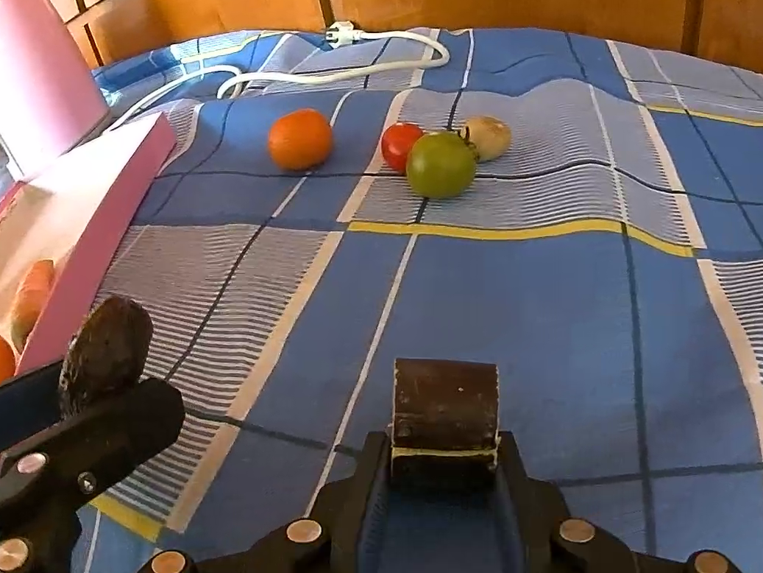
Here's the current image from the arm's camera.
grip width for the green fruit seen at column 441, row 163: 0.03 metres
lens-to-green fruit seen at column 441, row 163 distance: 0.20 metres
